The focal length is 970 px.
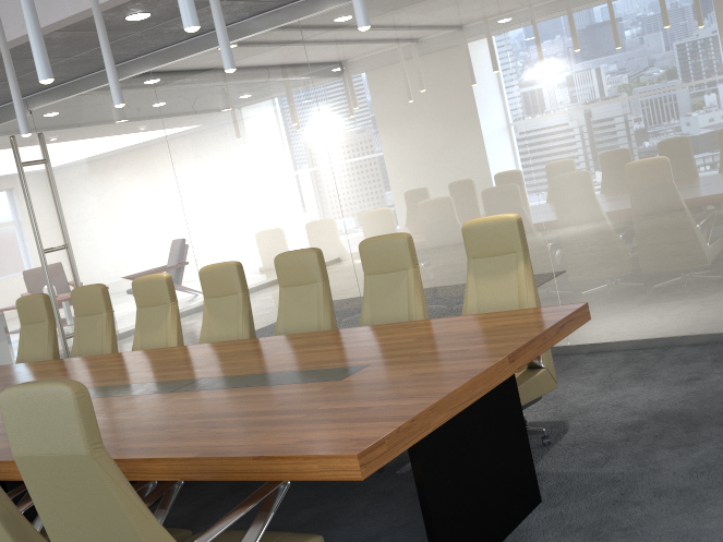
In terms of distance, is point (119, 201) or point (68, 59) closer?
point (68, 59)

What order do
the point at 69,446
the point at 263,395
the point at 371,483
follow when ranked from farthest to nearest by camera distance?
the point at 371,483, the point at 263,395, the point at 69,446

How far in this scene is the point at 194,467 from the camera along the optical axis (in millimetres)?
4013

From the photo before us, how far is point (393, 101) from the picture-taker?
27.9 ft

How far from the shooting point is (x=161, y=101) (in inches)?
396

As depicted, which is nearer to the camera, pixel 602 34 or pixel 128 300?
pixel 602 34

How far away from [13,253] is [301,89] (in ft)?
16.1

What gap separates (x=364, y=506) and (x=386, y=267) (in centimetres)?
179

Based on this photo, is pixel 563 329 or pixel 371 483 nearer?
pixel 563 329

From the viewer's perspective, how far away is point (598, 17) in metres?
7.31

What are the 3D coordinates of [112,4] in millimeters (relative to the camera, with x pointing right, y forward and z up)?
(-1872, 7323, 2007)

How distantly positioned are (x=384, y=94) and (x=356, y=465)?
549 centimetres

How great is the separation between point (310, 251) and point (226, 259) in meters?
3.08

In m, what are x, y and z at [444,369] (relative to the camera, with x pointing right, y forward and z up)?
(0.39, 4.54, -0.46)

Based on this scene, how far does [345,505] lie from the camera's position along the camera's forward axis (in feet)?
18.7

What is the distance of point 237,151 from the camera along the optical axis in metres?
9.62

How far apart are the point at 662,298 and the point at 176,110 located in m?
5.26

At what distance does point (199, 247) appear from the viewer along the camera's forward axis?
401 inches

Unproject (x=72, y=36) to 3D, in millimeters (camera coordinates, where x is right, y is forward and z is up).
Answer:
(-2449, 8270, 1992)

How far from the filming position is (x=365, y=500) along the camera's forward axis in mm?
5704

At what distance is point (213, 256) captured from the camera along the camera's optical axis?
10.1 m

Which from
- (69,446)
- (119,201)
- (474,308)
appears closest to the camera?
(69,446)

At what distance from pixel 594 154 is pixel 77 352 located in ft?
15.7
